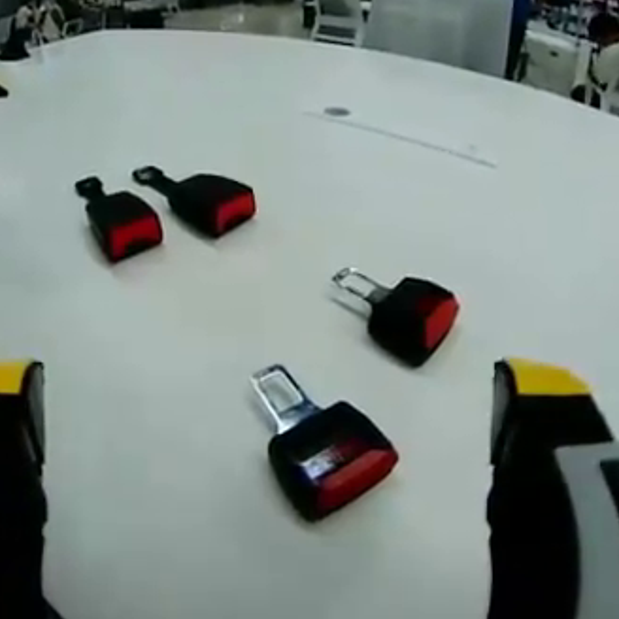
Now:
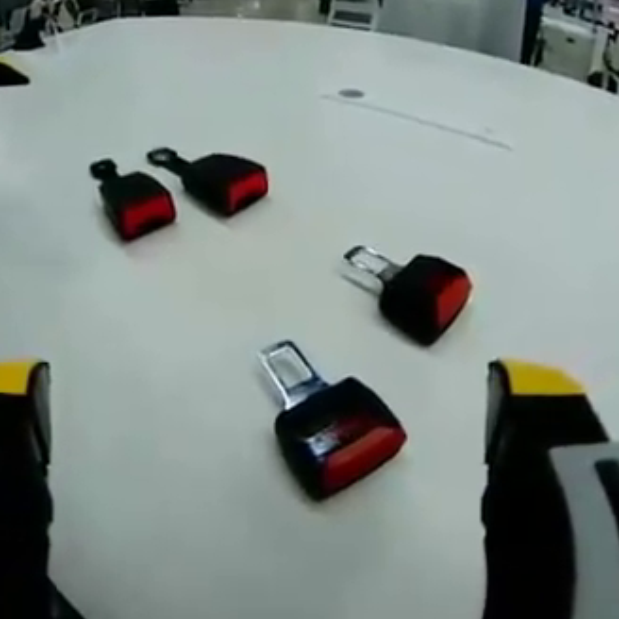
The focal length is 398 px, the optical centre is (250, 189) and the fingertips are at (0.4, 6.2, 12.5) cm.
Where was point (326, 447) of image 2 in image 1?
[320, 470]
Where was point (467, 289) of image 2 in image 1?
[454, 311]
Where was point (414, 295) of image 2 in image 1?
[403, 317]
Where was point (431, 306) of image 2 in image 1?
[419, 329]
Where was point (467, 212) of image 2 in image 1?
[453, 231]
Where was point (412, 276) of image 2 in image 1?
[400, 299]
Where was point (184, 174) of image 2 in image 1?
[170, 194]
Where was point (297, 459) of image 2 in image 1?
[291, 482]
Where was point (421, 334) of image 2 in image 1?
[411, 356]
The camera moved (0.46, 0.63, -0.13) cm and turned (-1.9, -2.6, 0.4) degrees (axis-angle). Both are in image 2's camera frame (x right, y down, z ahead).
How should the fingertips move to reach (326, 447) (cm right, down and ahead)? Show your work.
Match in image 1: (320, 470)
Lens distortion: too large to triangulate
Estimated depth ≈ 13.7 cm
Right of the camera ≈ 3.1 cm
Down from the camera ≈ 10.6 cm
From the fingertips = (right, down, depth) - fingertips = (3.1, 10.6, 13.7) - (0.4, 6.2, 12.5) = (2.7, 4.4, 1.2) cm
Is that point where the fingertips would close? no
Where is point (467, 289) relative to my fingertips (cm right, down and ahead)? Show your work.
Match in image 1: (454, 311)
Lens distortion: too large to triangulate
Estimated depth ≈ 21.2 cm
Right of the camera ≈ 13.2 cm
Down from the camera ≈ 6.1 cm
From the fingertips = (right, down, depth) - fingertips = (13.2, 6.1, 21.2) - (0.4, 6.2, 12.5) = (12.8, -0.1, 8.7) cm
Is that point where the fingertips would close? no
